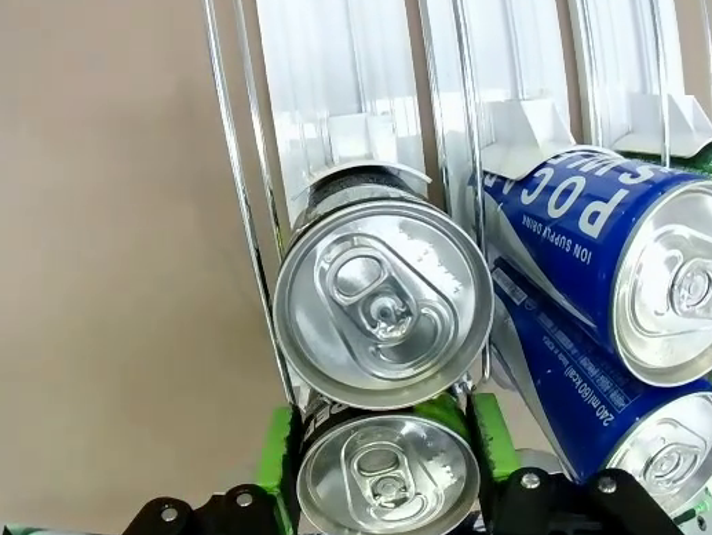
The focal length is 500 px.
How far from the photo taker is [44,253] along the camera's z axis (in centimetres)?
23.2

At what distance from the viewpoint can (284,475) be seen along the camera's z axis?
4.49 inches

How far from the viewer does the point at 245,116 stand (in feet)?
0.720

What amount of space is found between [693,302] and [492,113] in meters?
0.143

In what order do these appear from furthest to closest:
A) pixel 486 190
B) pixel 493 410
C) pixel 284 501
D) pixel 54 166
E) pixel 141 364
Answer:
pixel 141 364
pixel 54 166
pixel 486 190
pixel 493 410
pixel 284 501

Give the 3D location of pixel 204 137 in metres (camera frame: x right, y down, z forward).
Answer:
(-0.071, -0.061, 0.221)

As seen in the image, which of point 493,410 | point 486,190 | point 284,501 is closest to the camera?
point 284,501

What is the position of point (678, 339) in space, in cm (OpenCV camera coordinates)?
(7.9, 1.7, 10.3)

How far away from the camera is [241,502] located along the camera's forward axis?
0.099 metres

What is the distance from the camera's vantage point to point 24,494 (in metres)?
0.283

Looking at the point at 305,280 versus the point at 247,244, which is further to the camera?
the point at 247,244

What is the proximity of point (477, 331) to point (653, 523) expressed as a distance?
2.41 inches

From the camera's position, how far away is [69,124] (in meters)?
0.213

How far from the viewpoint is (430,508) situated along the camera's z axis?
126mm

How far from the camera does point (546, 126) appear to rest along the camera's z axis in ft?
0.580

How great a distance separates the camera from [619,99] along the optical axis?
0.219 metres

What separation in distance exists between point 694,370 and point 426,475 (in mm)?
76

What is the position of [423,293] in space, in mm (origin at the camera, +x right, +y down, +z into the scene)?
(16, 6, 114)

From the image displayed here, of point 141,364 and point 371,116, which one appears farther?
point 141,364

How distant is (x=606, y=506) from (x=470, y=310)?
0.055 meters

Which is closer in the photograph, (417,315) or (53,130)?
(417,315)

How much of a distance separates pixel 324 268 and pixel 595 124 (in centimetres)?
18.1

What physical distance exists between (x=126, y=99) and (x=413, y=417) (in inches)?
7.65
